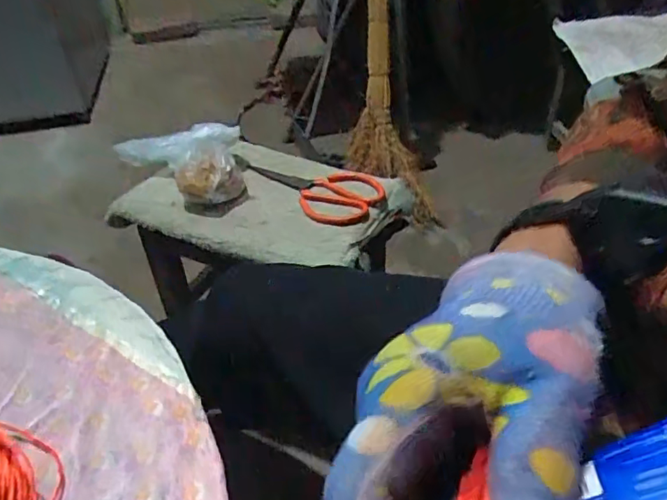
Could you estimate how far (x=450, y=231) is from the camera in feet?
3.64

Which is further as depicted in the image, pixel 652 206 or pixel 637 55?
pixel 637 55

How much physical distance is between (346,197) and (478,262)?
18.06 inches

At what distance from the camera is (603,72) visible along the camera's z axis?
1.00 meters

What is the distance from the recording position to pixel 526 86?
126.9cm

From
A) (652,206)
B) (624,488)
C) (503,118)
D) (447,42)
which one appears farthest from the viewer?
(503,118)

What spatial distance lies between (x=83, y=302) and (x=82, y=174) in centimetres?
89.4

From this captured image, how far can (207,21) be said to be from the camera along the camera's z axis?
1776 millimetres

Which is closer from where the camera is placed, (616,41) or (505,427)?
(505,427)

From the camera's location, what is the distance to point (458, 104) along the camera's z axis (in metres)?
1.25

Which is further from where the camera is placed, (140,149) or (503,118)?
(503,118)

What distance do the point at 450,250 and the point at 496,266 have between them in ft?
2.95

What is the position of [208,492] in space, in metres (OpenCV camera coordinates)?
(-0.084, 0.164, 0.369)

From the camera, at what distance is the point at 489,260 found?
225mm

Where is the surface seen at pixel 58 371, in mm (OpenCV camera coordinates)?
(-226, 99, 448)

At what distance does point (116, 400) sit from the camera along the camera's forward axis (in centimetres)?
42.0

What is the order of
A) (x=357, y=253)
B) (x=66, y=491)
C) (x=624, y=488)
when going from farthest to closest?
(x=357, y=253), (x=66, y=491), (x=624, y=488)

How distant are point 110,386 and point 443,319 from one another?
327 millimetres

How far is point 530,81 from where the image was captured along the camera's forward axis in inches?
50.12

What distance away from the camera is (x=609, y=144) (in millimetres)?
308

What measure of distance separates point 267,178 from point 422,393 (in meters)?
0.58

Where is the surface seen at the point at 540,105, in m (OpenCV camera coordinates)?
(0.497, -0.349, 1.312)

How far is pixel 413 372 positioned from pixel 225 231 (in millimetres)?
504
